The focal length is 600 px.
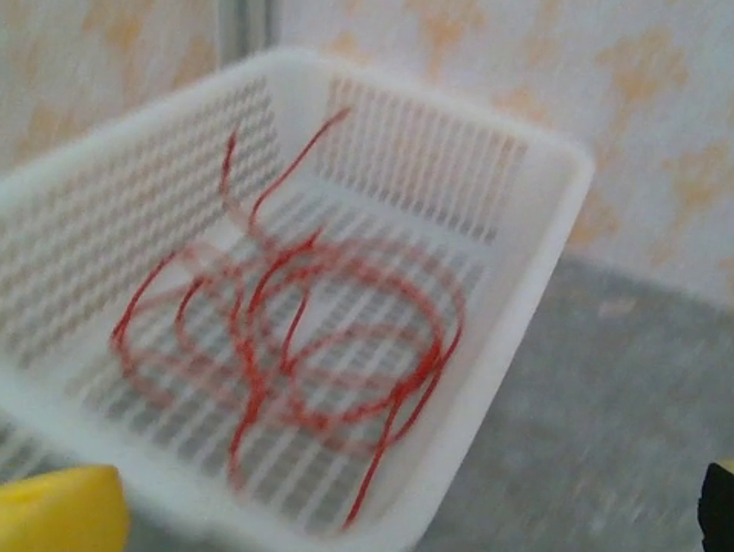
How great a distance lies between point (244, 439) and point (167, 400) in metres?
0.050

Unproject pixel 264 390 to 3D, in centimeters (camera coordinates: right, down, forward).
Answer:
(-5.9, 6.6, 35.3)

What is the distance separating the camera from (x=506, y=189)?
17.57 inches

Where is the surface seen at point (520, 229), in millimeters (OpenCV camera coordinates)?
(114, -35, 442)

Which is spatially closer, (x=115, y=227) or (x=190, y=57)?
(x=115, y=227)

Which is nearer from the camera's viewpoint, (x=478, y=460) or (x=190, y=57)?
(x=478, y=460)

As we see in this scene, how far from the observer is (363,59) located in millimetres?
472

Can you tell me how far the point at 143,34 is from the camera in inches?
15.41

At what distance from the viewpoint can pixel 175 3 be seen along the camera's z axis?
408 millimetres

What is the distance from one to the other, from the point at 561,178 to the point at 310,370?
0.210 m

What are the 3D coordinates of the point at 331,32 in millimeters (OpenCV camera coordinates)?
(-27, -189, 469)

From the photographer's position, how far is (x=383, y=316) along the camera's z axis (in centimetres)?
40.8

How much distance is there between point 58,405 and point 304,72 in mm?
333

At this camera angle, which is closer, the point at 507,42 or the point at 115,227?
the point at 115,227

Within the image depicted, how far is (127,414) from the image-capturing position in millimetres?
333

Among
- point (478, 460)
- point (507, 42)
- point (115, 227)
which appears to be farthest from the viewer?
point (507, 42)

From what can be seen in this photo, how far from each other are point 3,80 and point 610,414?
390mm

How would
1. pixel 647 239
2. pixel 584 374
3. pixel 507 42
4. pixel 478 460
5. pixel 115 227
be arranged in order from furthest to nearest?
1. pixel 647 239
2. pixel 507 42
3. pixel 584 374
4. pixel 115 227
5. pixel 478 460

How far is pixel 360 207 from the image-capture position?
0.497 meters

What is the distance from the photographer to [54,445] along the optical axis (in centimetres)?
21.1

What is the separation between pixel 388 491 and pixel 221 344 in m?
0.157

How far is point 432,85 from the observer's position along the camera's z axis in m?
0.462

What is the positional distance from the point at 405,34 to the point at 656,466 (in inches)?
13.45
